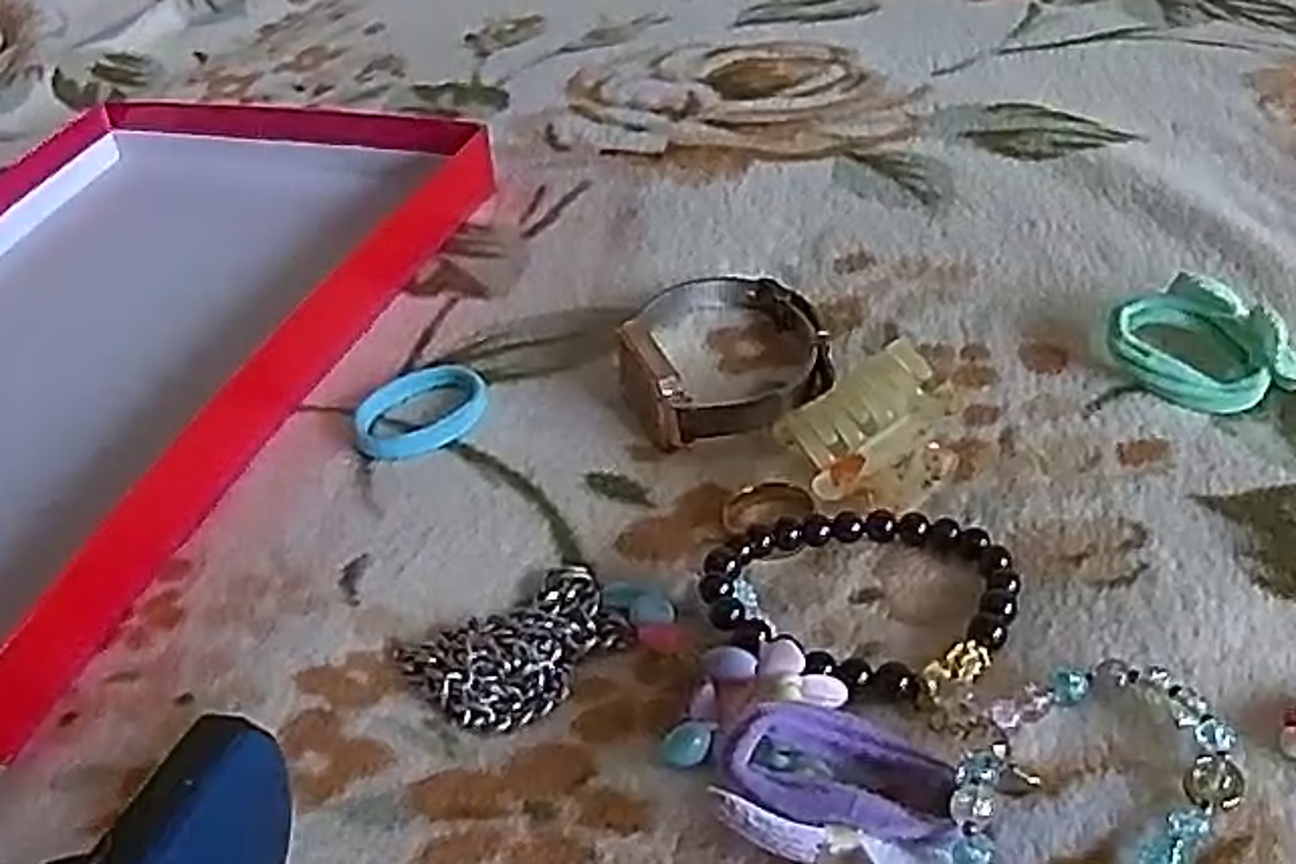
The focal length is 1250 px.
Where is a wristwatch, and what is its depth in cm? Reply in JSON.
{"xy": [665, 402], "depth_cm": 33.0}
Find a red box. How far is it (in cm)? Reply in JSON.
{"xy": [27, 412], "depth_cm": 36.7}
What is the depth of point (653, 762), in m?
0.24
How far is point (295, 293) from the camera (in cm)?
41.4
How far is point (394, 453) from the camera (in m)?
0.34
